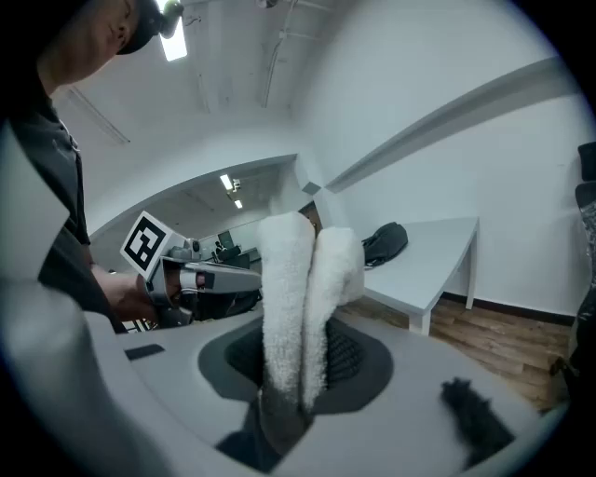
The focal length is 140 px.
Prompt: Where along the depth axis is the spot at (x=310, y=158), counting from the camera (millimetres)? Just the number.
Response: 1982

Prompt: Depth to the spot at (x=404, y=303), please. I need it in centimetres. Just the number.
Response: 32.1

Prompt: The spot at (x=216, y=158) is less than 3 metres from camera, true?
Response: Yes

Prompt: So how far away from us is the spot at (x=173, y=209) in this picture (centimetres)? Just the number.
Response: 428.3

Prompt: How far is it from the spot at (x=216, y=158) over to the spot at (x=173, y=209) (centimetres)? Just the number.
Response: 456.5

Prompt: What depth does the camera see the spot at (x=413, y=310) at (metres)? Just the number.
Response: 0.292

